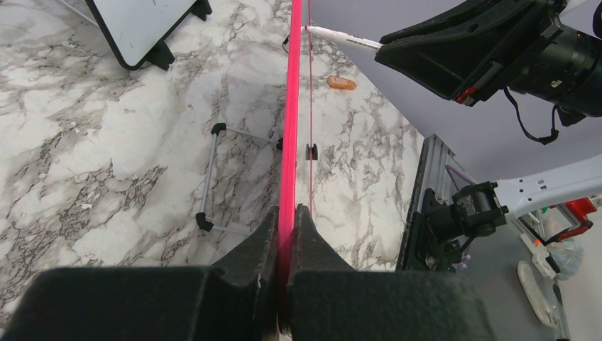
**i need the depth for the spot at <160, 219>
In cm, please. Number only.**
33.6

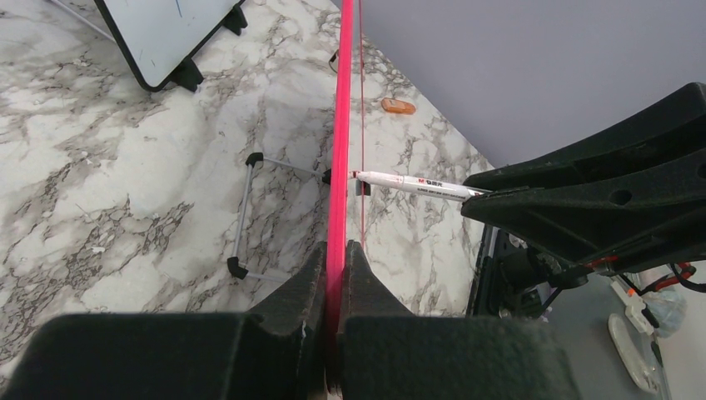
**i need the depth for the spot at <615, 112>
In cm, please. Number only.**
69.1

